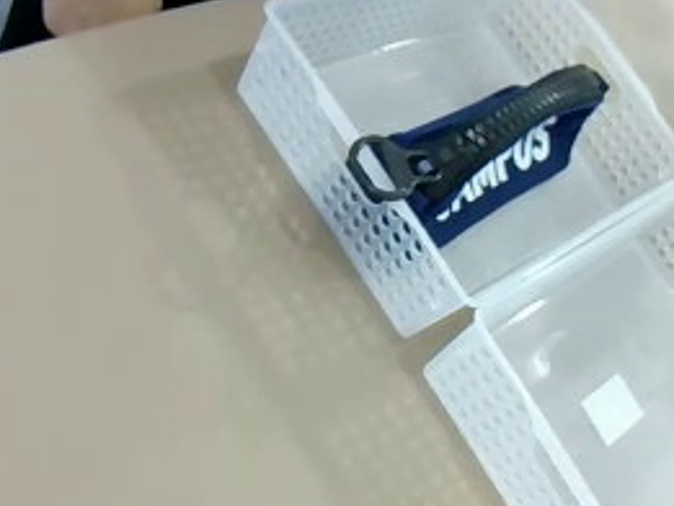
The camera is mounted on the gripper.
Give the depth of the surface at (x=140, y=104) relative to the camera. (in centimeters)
Its depth is about 55.3cm.
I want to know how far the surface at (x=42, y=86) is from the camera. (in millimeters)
It's roughly 527mm from the lens.
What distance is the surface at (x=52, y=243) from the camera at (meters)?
I'd say 0.483m.
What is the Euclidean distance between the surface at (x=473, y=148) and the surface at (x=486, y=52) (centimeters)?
~20.6cm
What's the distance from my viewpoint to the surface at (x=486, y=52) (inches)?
It's roughly 28.9in from the lens.
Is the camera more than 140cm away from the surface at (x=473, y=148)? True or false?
false
